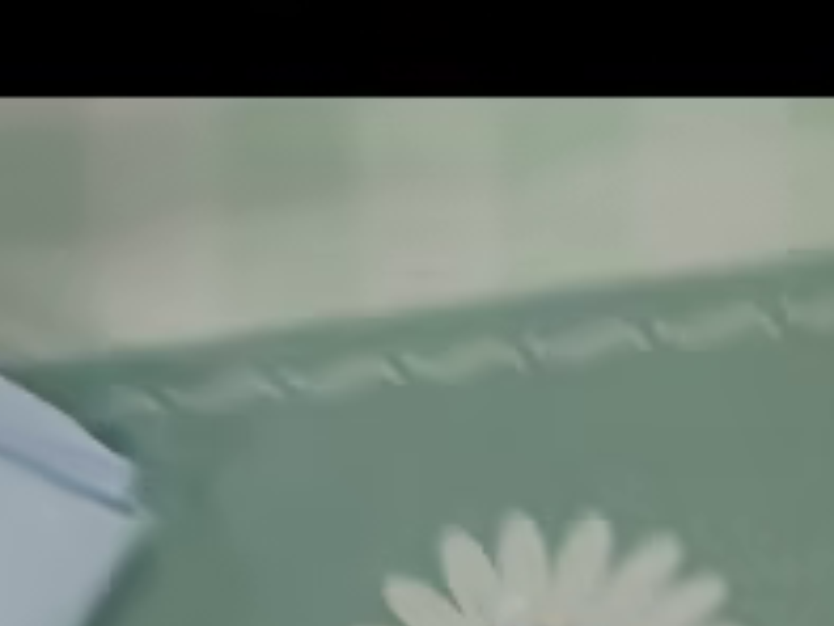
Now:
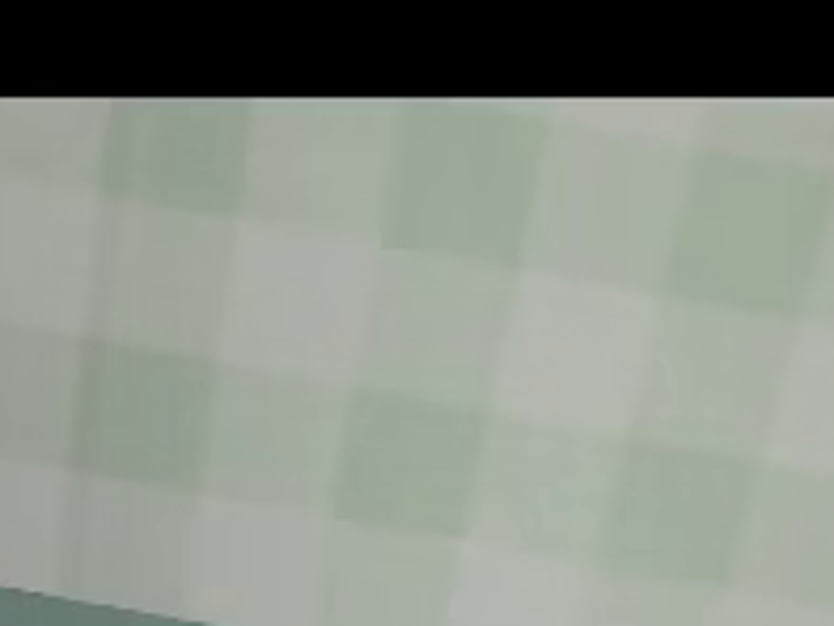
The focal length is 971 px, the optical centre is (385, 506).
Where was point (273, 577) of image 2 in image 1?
out of view
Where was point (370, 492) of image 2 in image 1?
out of view
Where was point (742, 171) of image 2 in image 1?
out of view
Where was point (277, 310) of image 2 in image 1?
out of view
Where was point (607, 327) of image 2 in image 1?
out of view
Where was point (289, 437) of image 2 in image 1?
out of view
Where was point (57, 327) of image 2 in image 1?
out of view
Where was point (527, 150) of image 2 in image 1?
out of view
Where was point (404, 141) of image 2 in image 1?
out of view
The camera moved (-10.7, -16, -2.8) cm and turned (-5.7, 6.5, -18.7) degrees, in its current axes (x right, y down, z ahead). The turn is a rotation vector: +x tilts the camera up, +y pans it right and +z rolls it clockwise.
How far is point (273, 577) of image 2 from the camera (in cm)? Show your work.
Same point in image 1: out of view, so can't triangulate
Depth ≈ 28.7 cm
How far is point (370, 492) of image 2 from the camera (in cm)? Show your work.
Same point in image 1: out of view, so can't triangulate
Depth ≈ 28.0 cm
